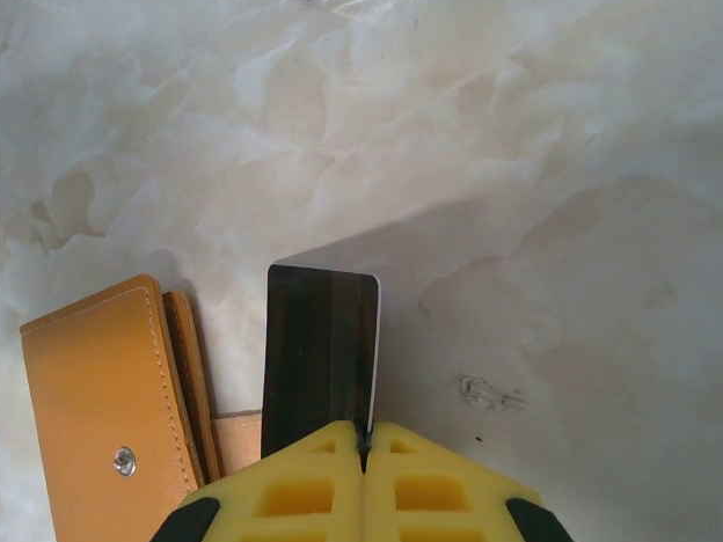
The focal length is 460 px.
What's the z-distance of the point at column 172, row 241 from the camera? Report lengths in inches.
~5.7in
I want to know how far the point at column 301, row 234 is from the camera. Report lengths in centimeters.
~12.4cm
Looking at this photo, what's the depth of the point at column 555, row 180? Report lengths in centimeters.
~9.5cm
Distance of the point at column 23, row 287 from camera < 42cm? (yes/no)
yes
